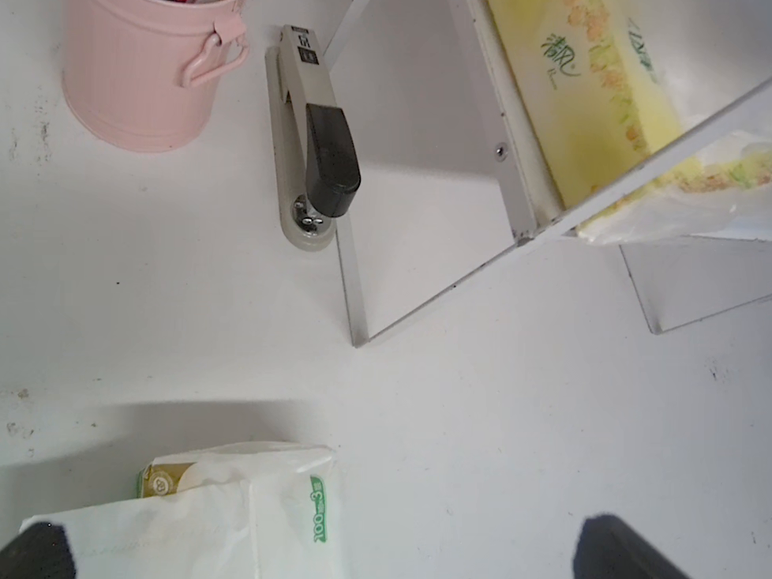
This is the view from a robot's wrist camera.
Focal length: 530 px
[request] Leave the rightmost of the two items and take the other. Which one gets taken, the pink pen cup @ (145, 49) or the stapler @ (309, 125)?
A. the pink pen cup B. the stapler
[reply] A.
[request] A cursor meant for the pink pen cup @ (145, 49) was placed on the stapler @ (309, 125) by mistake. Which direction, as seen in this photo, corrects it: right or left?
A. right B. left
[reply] B.
